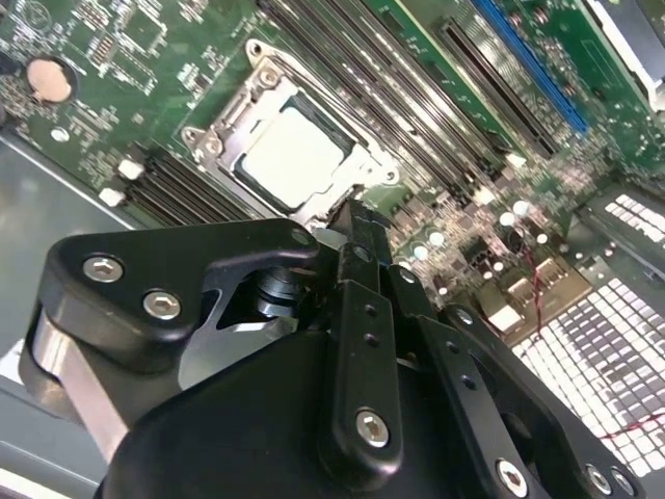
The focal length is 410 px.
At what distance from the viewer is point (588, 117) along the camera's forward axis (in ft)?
0.631

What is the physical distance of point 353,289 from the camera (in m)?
0.096

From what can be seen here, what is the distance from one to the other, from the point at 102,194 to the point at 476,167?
0.653 ft

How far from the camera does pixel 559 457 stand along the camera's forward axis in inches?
3.20

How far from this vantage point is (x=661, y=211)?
195 millimetres

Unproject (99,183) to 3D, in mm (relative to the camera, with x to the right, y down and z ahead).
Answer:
(-130, -36, 230)

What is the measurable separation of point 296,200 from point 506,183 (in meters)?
0.110

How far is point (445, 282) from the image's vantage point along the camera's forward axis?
25.6 cm

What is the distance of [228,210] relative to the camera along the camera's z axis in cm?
23.4

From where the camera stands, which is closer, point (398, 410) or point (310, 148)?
point (398, 410)

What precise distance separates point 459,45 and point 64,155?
212 mm

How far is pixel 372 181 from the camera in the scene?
0.739ft

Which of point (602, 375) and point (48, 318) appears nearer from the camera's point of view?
point (48, 318)

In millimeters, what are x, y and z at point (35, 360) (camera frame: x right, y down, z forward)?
(-53, 20, 74)

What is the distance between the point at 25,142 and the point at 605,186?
0.321m

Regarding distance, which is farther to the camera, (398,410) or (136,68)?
(136,68)

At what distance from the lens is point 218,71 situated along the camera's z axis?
20.3 centimetres

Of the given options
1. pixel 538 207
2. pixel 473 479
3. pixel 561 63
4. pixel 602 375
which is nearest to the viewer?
pixel 473 479

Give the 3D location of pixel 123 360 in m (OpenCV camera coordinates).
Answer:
(-0.033, 0.018, 0.066)

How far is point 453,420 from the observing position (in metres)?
0.073

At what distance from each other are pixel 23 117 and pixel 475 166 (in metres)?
0.240

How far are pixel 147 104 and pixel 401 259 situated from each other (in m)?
0.163

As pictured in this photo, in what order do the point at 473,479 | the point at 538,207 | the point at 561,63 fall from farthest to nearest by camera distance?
the point at 538,207 → the point at 561,63 → the point at 473,479
